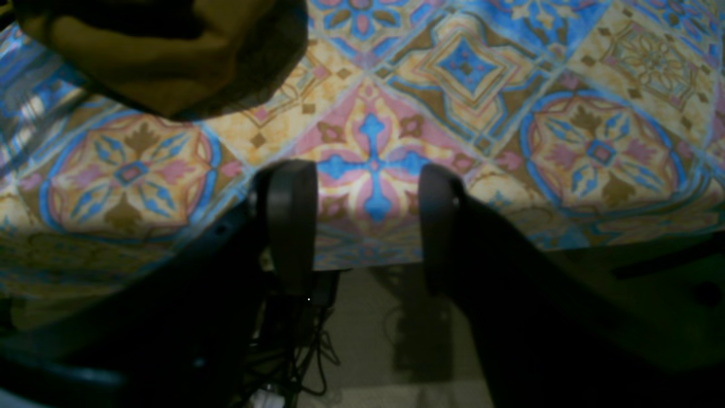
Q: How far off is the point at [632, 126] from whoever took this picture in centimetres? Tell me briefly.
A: 17.9 cm from the camera.
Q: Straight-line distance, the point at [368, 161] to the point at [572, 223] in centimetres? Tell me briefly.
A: Roughly 12.0 cm in a straight line.
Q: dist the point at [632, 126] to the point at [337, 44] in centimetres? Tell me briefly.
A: My estimate is 18.4 cm.
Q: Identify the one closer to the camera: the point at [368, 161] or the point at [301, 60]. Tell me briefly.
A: It looks like the point at [368, 161] is nearer.
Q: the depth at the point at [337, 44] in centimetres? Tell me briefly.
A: About 20.0 cm from the camera.
